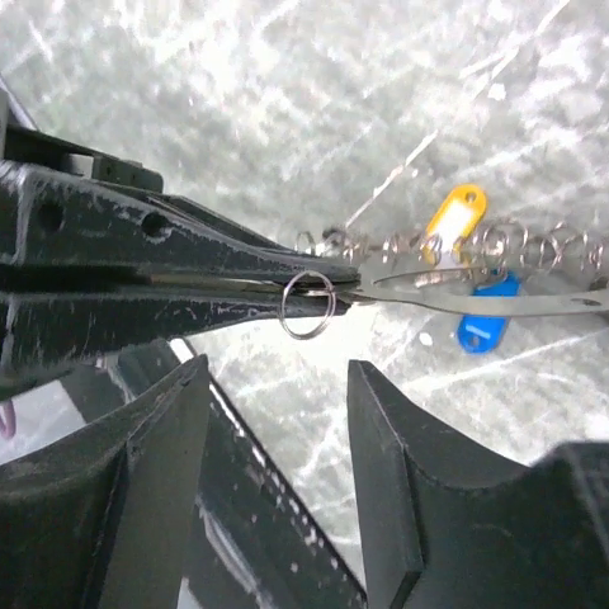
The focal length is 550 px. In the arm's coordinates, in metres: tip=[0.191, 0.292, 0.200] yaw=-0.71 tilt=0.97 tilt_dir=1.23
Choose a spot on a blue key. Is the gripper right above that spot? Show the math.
Blue key: pixel (478, 333)
Where the gripper would land: (444, 336)
Gap right in the image ≈ 0.020 m
Gap up in the image ≈ 0.003 m
Image right, in the arm's axes = (cos(yaw), sin(yaw)) = (cos(-0.71), sin(-0.71)) = (0.758, -0.652)
Image up, in the arm's axes = (-sin(yaw), cos(yaw)) = (0.652, 0.758)
Move = gap right × image right + gap up × image up = 0.020 × (0.758, -0.652) + 0.003 × (0.652, 0.758) = (0.017, -0.011) m
Goal = tip + move = (0.191, 0.292) + (0.017, -0.011) = (0.208, 0.281) m
Distance to move = √(0.017² + (-0.011)²) = 0.02025 m
Lined up (within 0.02 m)? 0.02025 ≥ 0.02, so no
